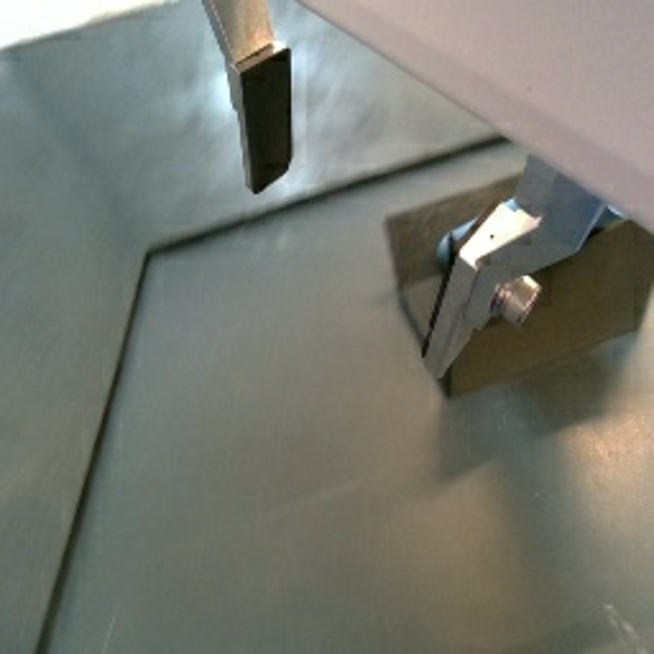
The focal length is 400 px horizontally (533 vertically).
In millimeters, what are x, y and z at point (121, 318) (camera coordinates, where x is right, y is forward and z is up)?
(-156, 314, 7)

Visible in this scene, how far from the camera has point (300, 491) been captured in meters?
0.20

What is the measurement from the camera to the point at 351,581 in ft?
0.56

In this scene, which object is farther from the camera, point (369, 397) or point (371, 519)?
point (369, 397)

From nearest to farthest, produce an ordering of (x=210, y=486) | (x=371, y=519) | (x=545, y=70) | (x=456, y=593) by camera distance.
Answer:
(x=545, y=70), (x=456, y=593), (x=371, y=519), (x=210, y=486)

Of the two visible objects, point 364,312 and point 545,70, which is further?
point 364,312

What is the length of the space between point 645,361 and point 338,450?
0.557 ft

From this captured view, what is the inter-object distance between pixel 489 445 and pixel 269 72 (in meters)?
0.16

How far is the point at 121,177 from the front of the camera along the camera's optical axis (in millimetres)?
393

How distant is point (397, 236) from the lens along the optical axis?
28.0 centimetres

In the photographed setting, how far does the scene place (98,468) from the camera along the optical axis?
0.776 feet

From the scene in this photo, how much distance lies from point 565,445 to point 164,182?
1.215ft

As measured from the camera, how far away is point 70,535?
0.20 m

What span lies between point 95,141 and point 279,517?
0.35 meters

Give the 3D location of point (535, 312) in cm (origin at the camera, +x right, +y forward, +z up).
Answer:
(11.2, 20.7, 0.7)

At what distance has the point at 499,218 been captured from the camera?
0.10 meters

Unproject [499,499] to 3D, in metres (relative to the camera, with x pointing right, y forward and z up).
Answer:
(0.083, 0.182, -0.059)

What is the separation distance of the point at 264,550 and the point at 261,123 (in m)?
0.14

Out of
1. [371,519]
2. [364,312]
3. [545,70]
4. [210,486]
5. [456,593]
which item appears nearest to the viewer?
[545,70]

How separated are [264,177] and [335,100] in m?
0.28

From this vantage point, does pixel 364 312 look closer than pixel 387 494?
No

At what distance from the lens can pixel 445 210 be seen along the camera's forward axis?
28.2cm

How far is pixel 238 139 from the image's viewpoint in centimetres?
39.9
